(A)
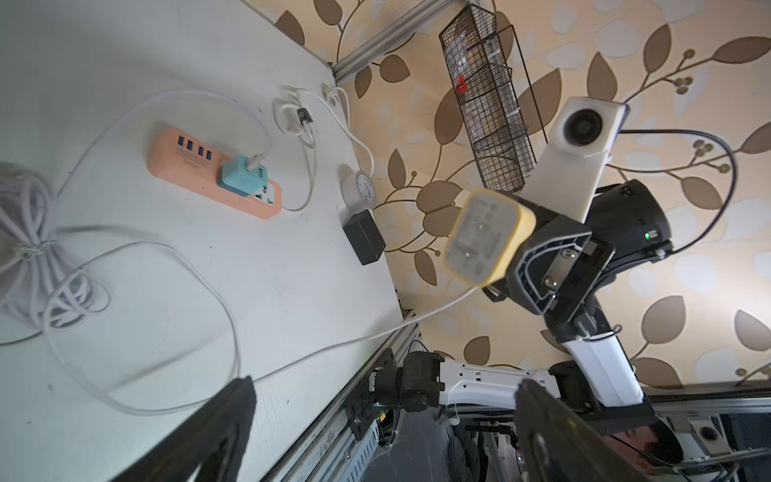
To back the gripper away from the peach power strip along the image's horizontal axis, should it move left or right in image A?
right
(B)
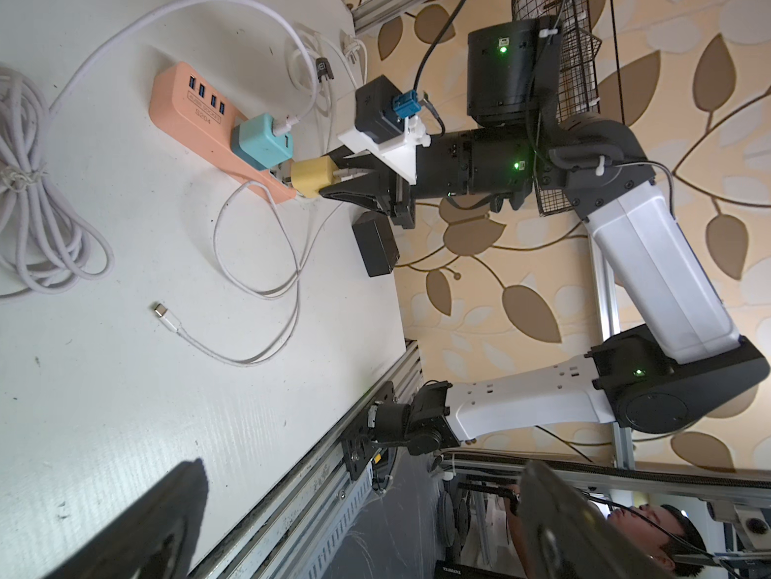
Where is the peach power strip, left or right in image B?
left
